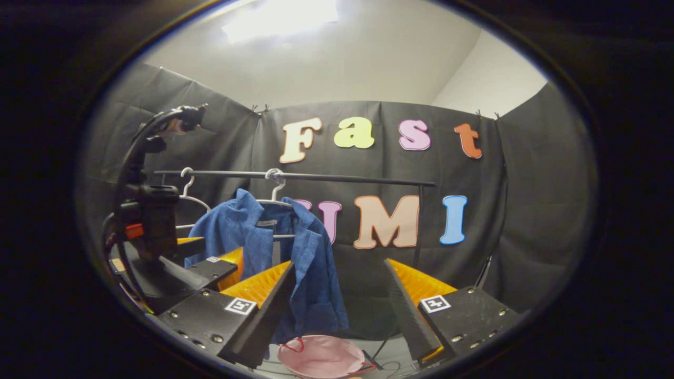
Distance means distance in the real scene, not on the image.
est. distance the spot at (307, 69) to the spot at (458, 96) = 2.01m
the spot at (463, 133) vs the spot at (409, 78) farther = The spot at (409, 78)
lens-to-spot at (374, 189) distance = 0.85m
